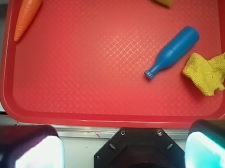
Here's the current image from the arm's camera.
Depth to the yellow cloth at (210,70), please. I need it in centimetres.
25.0 centimetres
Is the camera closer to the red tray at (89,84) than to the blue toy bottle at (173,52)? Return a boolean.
False
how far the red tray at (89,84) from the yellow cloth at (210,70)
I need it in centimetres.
20.5 centimetres
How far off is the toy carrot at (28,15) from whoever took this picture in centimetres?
31.2 centimetres
